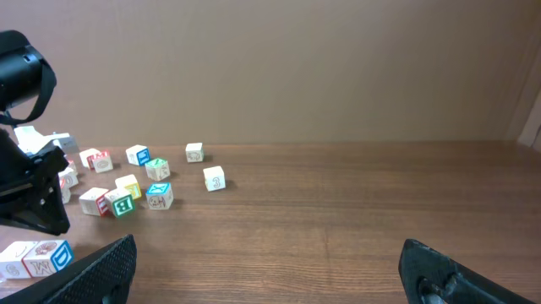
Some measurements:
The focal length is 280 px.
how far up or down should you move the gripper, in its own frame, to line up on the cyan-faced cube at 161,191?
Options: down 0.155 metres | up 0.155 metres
down 0.155 metres
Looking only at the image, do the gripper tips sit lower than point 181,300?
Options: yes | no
no
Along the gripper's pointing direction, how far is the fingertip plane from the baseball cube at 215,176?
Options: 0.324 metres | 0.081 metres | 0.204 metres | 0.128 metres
0.324 metres
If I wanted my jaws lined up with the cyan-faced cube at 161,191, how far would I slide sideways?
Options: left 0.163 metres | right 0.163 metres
left 0.163 metres
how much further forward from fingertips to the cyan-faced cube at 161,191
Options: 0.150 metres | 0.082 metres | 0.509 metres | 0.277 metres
0.277 metres
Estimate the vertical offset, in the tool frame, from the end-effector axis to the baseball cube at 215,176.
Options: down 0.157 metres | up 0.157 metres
down 0.157 metres
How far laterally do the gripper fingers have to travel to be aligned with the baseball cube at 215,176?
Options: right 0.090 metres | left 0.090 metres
left 0.090 metres
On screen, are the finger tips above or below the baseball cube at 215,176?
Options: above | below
below
